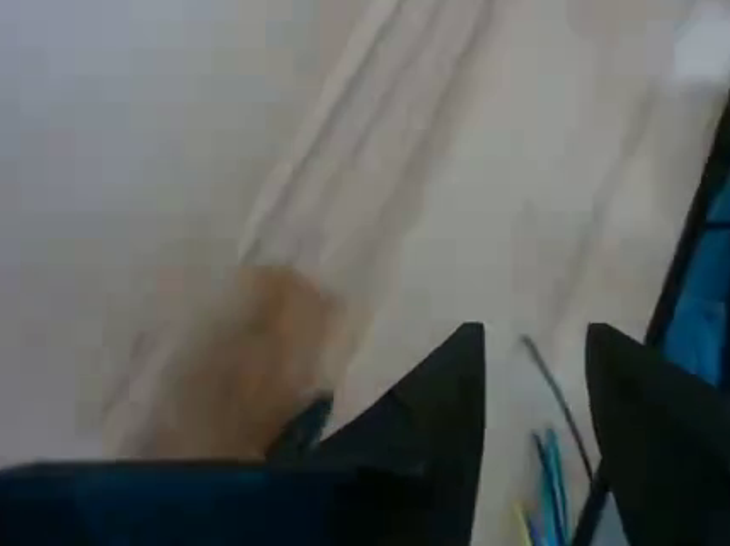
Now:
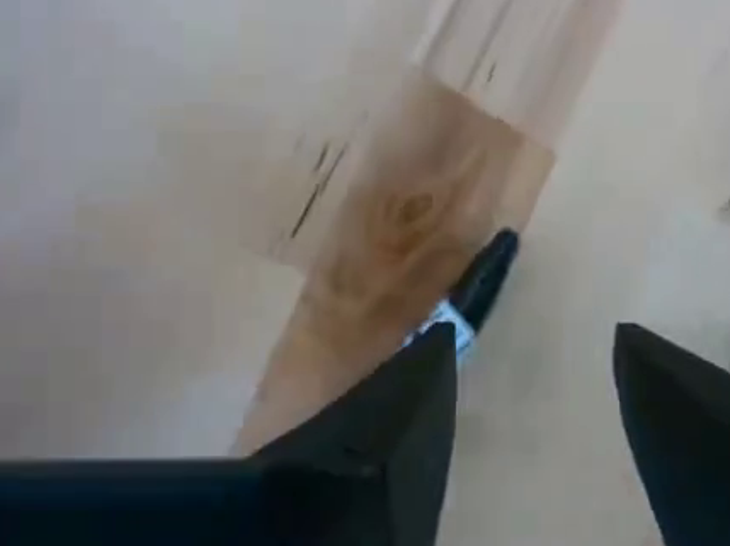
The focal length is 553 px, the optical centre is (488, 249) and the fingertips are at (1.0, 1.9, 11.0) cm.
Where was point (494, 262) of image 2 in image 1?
[308, 424]
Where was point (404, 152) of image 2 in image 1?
[224, 327]
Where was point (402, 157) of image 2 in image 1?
[222, 332]
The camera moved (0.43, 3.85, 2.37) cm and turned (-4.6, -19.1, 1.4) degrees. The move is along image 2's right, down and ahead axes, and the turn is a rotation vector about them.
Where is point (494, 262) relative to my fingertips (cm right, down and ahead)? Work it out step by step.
Match in image 1: (308, 424)
Lens distortion: small
Without the rotation = (308, 424) rotated by (4.6, 19.1, -1.4) degrees = (504, 371)
Parallax in y = 371 - 262 = 109 px
Pixels from centre = 371 - 249 = 122 px
Depth = (focal length × move down - pixels from centre × move ahead) / parallax = (553 × 3.85 - 122 × 2.37) / 109 = (2129.05 - 289.14) / 109 = 1839.91 / 109 = 16.9 cm
Right of the camera = (x - centre x) × depth / focal length = (494 - 488) × 16.9 / 553 = 0.2 cm
Down from the camera = (y - centre y) × depth / focal length = (262 - 249) × 16.9 / 553 = 0.4 cm
Offset = (right, down, depth) - fingertips = (0.2, 0.4, 16.9) - (1.0, 1.9, 11.0) = (-0.8, -1.5, 5.9) cm
Between the fingers? no
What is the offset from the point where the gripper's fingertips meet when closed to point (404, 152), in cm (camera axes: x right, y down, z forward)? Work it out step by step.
Match in image 1: (224, 327)
Lens distortion: small
Without the rotation = (224, 327) rotated by (4.6, 19.1, -1.4) degrees = (428, 280)
Parallax in y = 280 - 152 = 128 px
Pixels from centre = 280 - 249 = 31 px
Depth = (focal length × move down - pixels from centre × move ahead) / parallax = (553 × 3.85 - 31 × 2.37) / 128 = (2129.05 - 73.47) / 128 = 2055.58 / 128 = 16.1 cm
Right of the camera = (x - centre x) × depth / focal length = (404 - 488) × 16.1 / 553 = -2.4 cm
Down from the camera = (y - centre y) × depth / focal length = (152 - 249) × 16.1 / 553 = -2.8 cm
Offset = (right, down, depth) - fingertips = (-2.4, -2.8, 16.1) - (1.0, 1.9, 11.0) = (-3.4, -4.7, 5.1) cm
Between the fingers? no
